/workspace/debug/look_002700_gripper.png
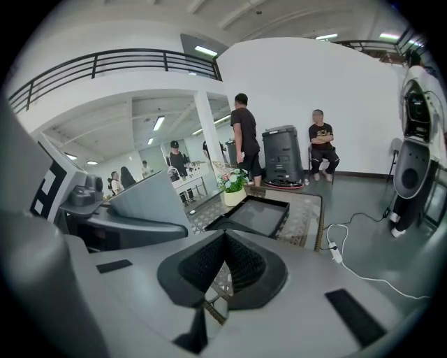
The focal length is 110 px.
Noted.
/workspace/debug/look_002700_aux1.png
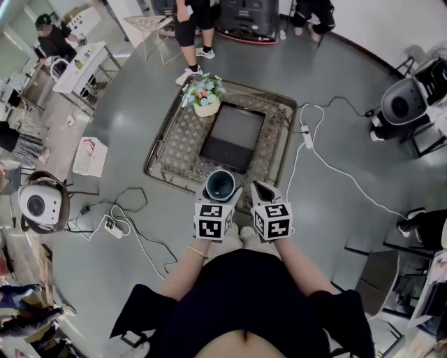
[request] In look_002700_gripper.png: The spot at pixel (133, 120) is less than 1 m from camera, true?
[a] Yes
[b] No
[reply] b
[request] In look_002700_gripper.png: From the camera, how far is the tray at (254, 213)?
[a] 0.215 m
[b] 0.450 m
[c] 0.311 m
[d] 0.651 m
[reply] b
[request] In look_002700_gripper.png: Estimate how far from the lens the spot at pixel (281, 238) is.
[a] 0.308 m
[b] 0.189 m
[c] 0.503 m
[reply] a
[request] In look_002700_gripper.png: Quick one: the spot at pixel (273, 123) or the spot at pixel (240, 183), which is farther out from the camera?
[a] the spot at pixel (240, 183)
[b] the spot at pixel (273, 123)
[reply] b
